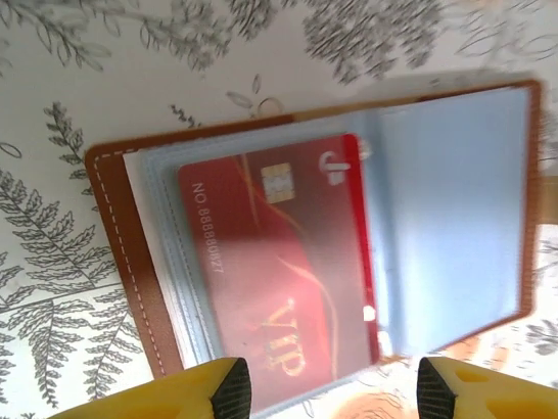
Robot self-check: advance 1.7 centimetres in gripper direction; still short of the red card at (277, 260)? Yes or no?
Yes.
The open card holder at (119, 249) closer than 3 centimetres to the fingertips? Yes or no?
No.
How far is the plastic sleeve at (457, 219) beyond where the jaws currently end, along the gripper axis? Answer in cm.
About 6.6 centimetres along the axis.
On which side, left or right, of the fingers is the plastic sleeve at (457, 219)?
The plastic sleeve at (457, 219)? right.
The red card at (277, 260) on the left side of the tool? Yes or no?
Yes.
